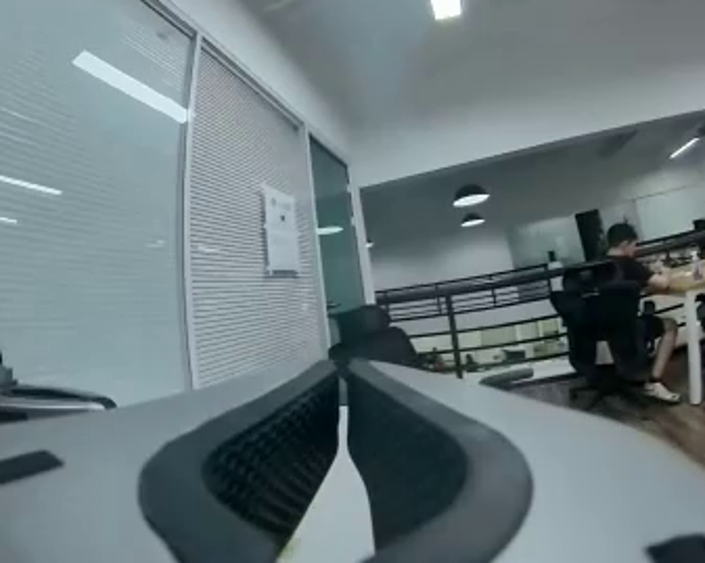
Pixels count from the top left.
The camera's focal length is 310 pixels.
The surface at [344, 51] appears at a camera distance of 2732 millimetres.
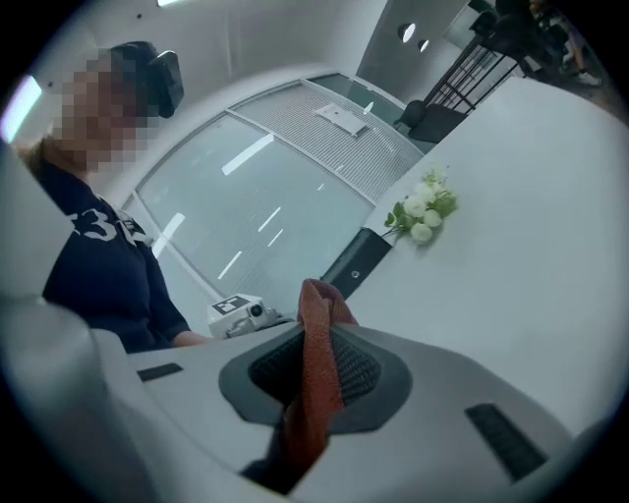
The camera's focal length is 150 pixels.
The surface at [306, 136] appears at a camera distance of 1056 millimetres.
